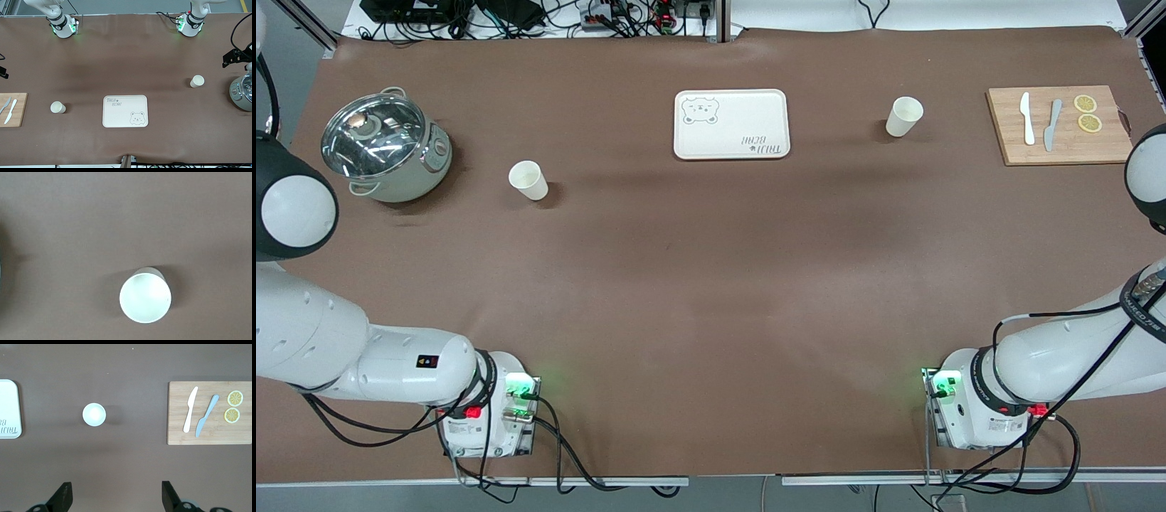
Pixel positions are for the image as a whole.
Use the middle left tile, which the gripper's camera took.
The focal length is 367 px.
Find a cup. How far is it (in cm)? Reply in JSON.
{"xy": [145, 296], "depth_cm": 54.3}
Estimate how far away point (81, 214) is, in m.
0.611
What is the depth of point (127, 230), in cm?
61.5
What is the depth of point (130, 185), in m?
0.606
